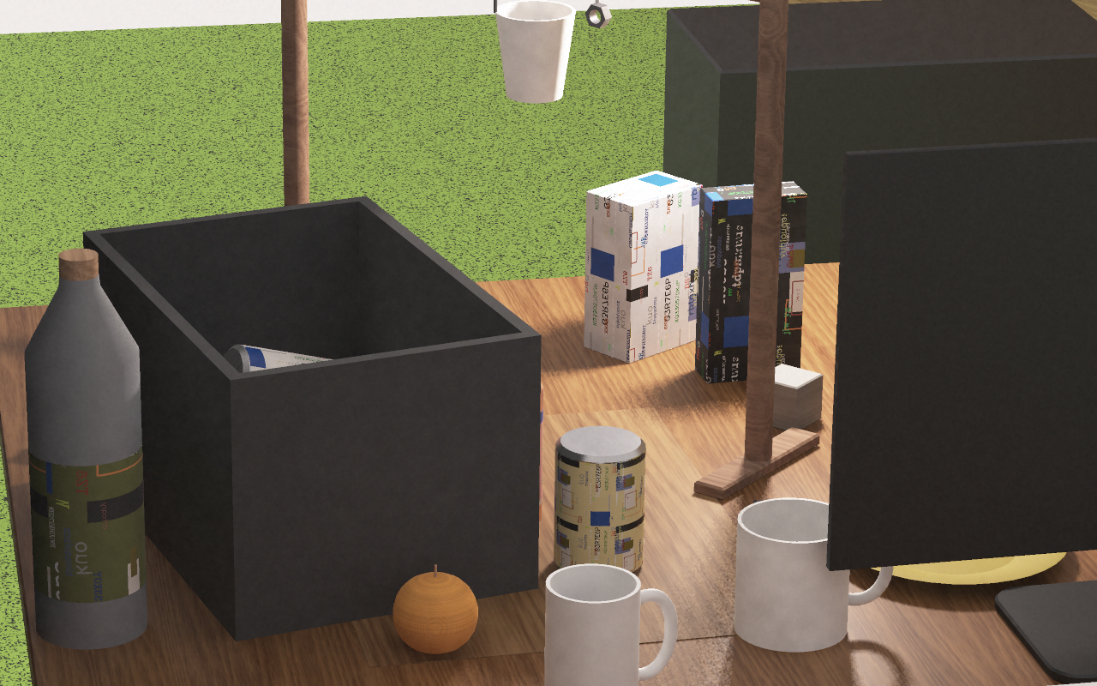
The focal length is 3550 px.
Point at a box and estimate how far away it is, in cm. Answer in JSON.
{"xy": [641, 266], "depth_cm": 335.2}
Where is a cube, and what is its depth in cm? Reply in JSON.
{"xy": [796, 397], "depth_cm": 320.2}
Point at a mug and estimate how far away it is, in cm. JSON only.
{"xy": [600, 627], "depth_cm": 261.5}
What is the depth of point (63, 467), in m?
2.724
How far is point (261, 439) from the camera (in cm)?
274.2
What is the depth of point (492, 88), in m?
7.103
